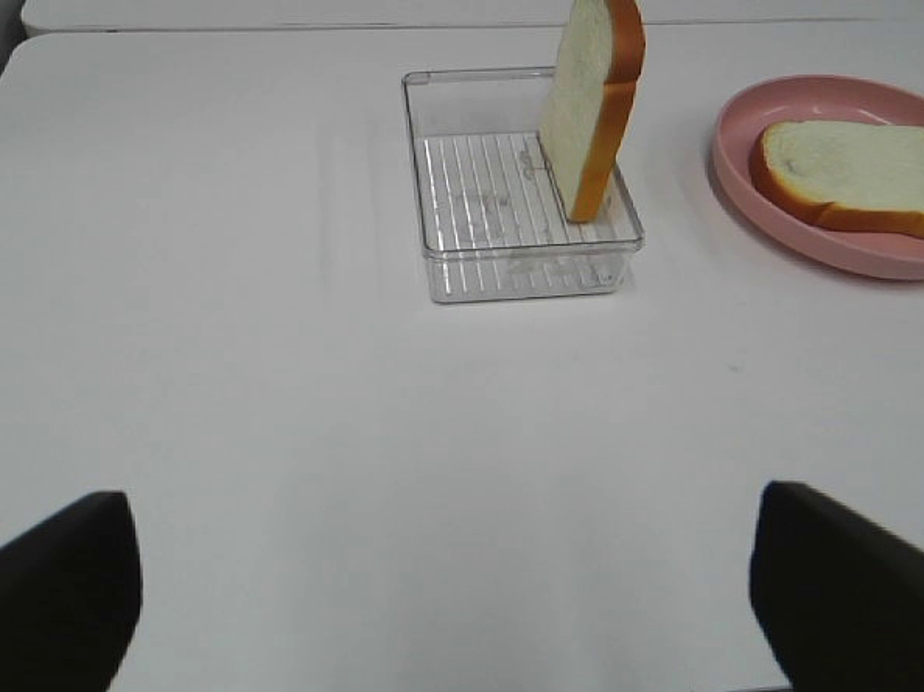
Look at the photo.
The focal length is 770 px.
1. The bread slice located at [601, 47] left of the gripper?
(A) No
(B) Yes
(A)
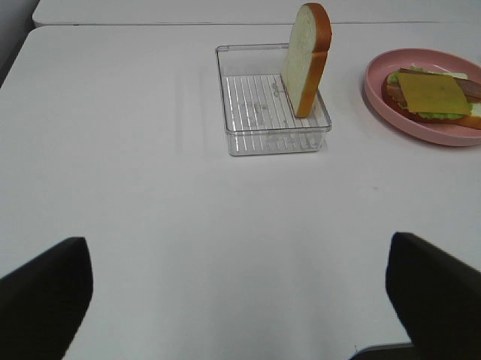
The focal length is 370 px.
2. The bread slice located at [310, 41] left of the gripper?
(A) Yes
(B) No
(B)
